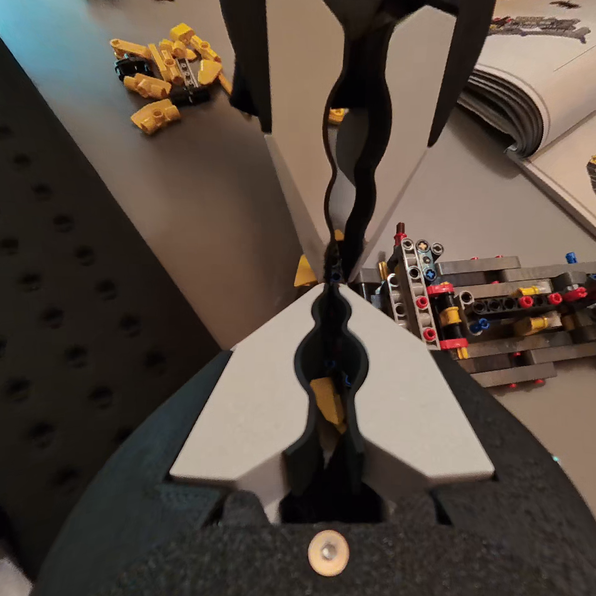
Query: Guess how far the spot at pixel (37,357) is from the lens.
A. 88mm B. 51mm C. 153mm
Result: C
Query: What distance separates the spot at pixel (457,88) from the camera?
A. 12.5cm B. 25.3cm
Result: A
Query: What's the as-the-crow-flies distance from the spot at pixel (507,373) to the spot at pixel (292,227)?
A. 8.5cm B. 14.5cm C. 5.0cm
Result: B
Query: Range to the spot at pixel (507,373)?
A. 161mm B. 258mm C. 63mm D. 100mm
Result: A
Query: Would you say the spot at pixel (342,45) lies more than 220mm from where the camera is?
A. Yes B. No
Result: B
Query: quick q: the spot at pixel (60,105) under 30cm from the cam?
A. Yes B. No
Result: A
